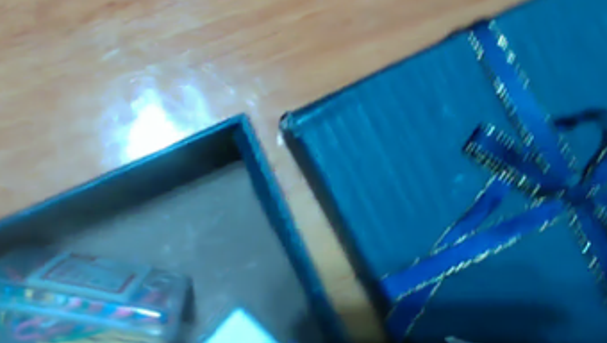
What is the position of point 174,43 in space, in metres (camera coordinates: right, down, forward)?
(-0.053, -0.052, 0.328)

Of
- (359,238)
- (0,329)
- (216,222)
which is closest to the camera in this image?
(0,329)

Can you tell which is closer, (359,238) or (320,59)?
(359,238)

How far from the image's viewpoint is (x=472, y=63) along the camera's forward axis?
0.304 metres

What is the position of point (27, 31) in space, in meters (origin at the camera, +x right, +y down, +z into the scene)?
(-0.113, -0.057, 0.323)

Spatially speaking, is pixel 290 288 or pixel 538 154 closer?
pixel 538 154

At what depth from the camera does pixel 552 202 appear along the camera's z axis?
301 millimetres

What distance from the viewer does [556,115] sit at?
304 millimetres

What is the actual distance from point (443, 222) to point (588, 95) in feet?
0.229

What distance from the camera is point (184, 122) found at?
1.069 ft

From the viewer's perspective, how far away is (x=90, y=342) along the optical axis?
0.265 meters

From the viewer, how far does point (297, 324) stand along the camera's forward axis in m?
0.321

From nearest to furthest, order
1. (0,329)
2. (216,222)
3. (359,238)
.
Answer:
1. (0,329)
2. (359,238)
3. (216,222)

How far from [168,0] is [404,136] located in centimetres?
11.2

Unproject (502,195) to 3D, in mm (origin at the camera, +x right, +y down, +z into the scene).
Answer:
(71, 9, 300)

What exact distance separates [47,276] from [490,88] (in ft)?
0.565

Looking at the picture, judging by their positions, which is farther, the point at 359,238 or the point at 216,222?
the point at 216,222

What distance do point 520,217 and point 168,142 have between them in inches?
5.42

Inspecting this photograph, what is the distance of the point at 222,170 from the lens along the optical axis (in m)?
0.322

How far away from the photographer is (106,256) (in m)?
0.316

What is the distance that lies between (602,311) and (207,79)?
17.2cm

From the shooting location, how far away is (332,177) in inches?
11.64

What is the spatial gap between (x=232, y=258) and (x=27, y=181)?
0.089 meters
